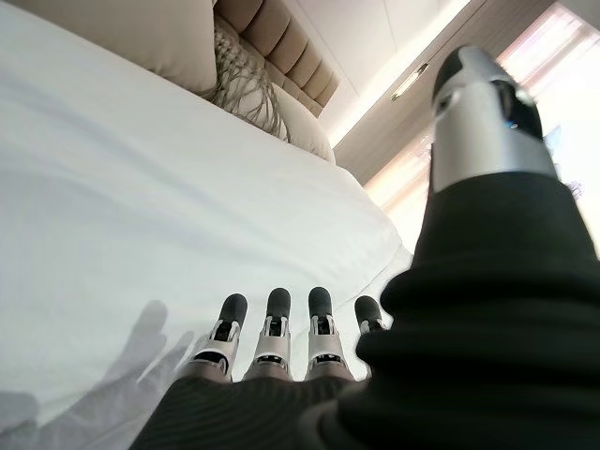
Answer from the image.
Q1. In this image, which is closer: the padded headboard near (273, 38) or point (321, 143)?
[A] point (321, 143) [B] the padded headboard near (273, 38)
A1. [B] the padded headboard near (273, 38)

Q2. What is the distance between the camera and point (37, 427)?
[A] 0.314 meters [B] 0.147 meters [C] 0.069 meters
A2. [B] 0.147 meters

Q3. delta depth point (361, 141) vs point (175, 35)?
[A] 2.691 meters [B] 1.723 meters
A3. [B] 1.723 meters

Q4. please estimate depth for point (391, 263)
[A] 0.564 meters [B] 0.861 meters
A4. [B] 0.861 meters

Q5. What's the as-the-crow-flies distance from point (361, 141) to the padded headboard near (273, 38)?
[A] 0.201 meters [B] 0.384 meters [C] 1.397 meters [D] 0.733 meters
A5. [C] 1.397 meters

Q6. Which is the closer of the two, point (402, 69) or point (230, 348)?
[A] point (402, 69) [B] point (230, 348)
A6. [B] point (230, 348)

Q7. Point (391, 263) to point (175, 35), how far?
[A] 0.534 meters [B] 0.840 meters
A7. [B] 0.840 meters

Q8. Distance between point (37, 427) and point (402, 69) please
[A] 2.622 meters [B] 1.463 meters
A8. [A] 2.622 meters

